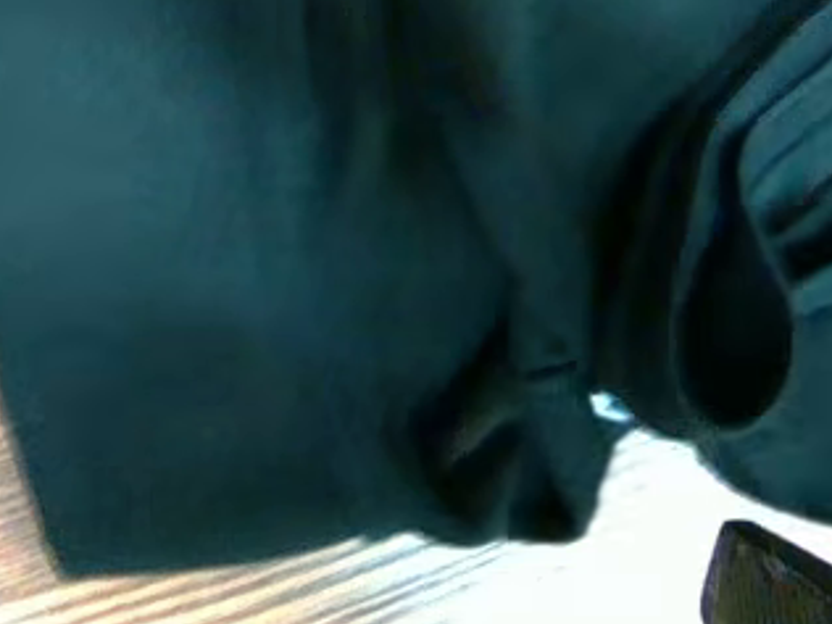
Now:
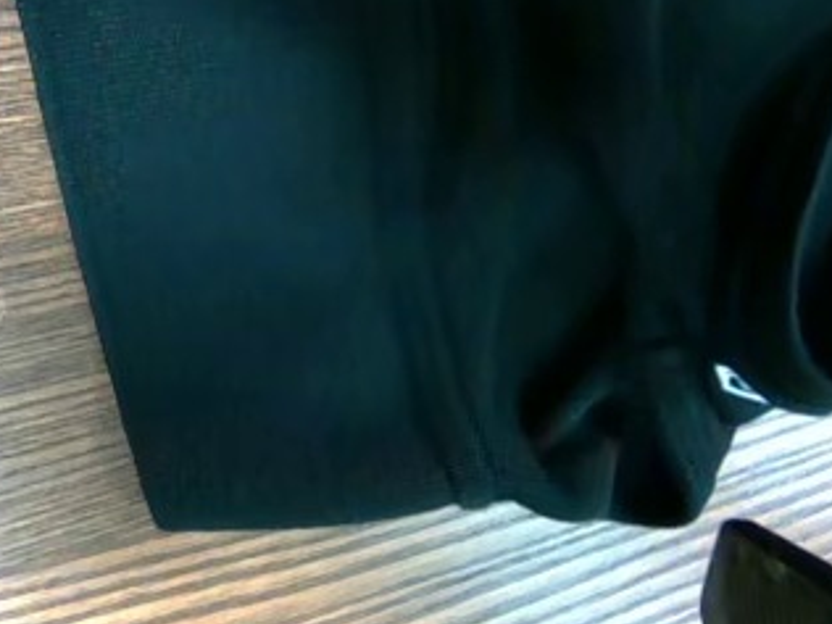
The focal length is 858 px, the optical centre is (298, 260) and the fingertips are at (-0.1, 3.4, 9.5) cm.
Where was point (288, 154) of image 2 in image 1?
[170, 197]
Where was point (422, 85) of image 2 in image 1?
[299, 128]
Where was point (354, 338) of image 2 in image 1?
[246, 377]
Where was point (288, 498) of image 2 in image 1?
[194, 539]
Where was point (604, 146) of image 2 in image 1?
[477, 189]
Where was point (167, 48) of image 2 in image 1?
[44, 91]
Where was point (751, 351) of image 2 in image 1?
[633, 378]
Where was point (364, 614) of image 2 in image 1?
out of view
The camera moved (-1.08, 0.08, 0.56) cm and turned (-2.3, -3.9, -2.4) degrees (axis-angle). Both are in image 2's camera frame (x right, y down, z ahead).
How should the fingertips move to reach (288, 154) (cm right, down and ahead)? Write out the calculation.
Match in image 1: (170, 197)
Lens distortion: small
Corrected for the turn = (170, 197) rotated by (2.3, 3.9, 2.4) degrees = (232, 159)
Shift in x = 232 − 288 = -56 px
Pixels from centre = 232 − 298 = -66 px
Depth = (focal length × move right − pixels from centre × move ahead) / shift = (858 × (-1.08) − (-66) × 0.56) / (-56) = (-926.64 − (-36.96)) / (-56) = -889.68 / (-56) = 15.9 cm
Right of the camera = (x − centre x) × depth / focal length = (288 − 298) × 15.9 / 858 = -0.2 cm
Down from the camera = (y − centre y) × depth / focal length = (154 − 260) × 15.9 / 858 = -2.0 cm
Offset = (right, down, depth) − fingertips = (-0.2, -2.0, 15.9) − (-0.1, 3.4, 9.5) = (-0.1, -5.4, 6.4) cm
Is that point where the fingertips would close? no
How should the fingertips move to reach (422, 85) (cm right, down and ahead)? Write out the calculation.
Match in image 1: (299, 128)
Lens distortion: small
Corrected for the turn = (299, 128) rotated by (2.3, 3.9, 2.4) degrees = (364, 93)
Shift in x = 364 − 422 = -58 px
Pixels from centre = 364 − 298 = 66 px
Depth = (focal length × move right − pixels from centre × move ahead) / shift = (858 × (-1.08) − 66 × 0.56) / (-58) = (-926.64 − 36.96) / (-58) = -963.6 / (-58) = 16.6 cm
Right of the camera = (x − centre x) × depth / focal length = (422 − 298) × 16.6 / 858 = 2.4 cm
Down from the camera = (y − centre y) × depth / focal length = (85 − 260) × 16.6 / 858 = -3.4 cm
Offset = (right, down, depth) − fingertips = (2.4, -3.4, 16.6) − (-0.1, 3.4, 9.5) = (2.5, -6.8, 7.1) cm
Is that point where the fingertips would close? no
